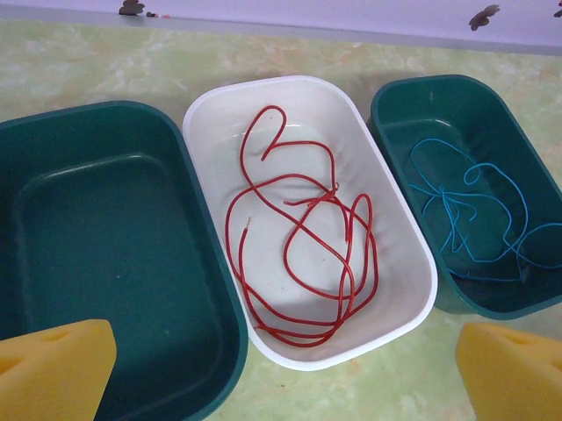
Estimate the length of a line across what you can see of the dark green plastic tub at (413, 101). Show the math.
Actual size ≈ 24.6 cm
Opposite edges: (435, 76), (522, 315)
Apparent size = √((522 − 435)² + (315 − 76)²) = 254 px
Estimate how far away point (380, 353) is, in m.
0.309
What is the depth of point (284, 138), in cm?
37.0
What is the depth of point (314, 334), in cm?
29.4
